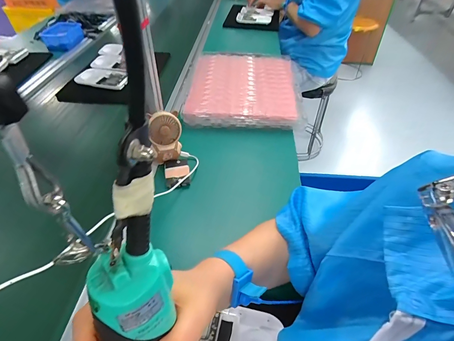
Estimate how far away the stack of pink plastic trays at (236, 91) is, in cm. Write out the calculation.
Endpoints: (182, 107), (303, 110)
Physical size ~ 34.1 cm
Size in pixels = sqrt((303 - 182)**2 + (110 - 107)**2) = 121 px
Focal length ~ 270 px
Depth = focal length * physical size / size in pixels = 270 * 34.1 / 121 = 76.1 cm
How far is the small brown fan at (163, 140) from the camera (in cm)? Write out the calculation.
Endpoints: (162, 110), (169, 160)
Physical size ~ 10.1 cm
Size in pixels = sqrt((169 - 162)**2 + (160 - 110)**2) = 50 px
Depth = focal length * physical size / size in pixels = 270 * 10.1 / 50 = 54.5 cm
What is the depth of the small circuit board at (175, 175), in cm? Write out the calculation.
Endpoints: (178, 159), (178, 187)
Physical size ~ 5.7 cm
Size in pixels = 187 - 159 = 28 px
Depth = focal length * physical size / size in pixels = 270 * 5.7 / 28 = 55.0 cm
